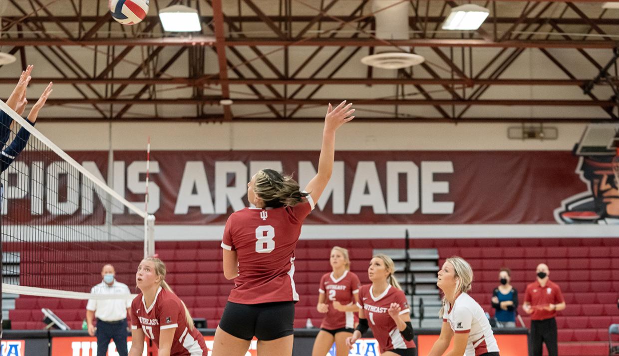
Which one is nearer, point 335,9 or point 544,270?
point 544,270

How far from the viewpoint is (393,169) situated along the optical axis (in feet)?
63.4

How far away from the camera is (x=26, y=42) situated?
14.5 meters

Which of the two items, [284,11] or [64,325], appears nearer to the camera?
[64,325]

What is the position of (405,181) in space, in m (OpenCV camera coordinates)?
(2.48, 0.08, 19.27)

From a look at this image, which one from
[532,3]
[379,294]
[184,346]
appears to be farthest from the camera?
[532,3]

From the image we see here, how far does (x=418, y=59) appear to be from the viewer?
14102mm

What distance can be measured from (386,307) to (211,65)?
1226 cm

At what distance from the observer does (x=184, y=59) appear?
61.3 ft

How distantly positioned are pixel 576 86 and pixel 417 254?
6.14m

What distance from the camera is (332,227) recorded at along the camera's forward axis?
1925cm

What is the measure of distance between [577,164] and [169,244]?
35.2 feet

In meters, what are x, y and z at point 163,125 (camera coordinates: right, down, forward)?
(-3.81, -1.36, 19.38)

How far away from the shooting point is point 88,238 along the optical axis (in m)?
17.9

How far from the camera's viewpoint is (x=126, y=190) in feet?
61.9

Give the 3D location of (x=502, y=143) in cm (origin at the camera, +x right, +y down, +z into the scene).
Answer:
(510, -92, 1961)

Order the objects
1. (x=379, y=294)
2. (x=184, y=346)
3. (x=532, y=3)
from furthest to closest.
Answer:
(x=532, y=3) → (x=379, y=294) → (x=184, y=346)

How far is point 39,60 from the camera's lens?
61.0 ft

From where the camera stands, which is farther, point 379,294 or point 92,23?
point 92,23

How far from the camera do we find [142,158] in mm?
18797

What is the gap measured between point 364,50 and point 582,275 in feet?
25.9

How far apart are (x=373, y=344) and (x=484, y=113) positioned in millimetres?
10445

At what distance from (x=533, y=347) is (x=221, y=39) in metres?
7.55
